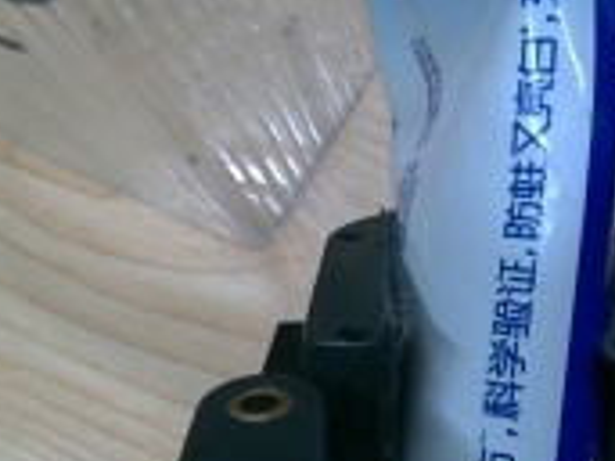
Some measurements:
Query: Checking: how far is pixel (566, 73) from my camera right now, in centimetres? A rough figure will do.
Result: about 7 centimetres
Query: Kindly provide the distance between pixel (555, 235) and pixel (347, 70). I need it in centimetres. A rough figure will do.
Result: about 15 centimetres
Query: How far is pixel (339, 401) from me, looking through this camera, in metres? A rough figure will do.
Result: about 0.07 metres
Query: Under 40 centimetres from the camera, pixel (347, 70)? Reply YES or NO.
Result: YES
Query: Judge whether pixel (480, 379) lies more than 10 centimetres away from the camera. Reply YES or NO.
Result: NO
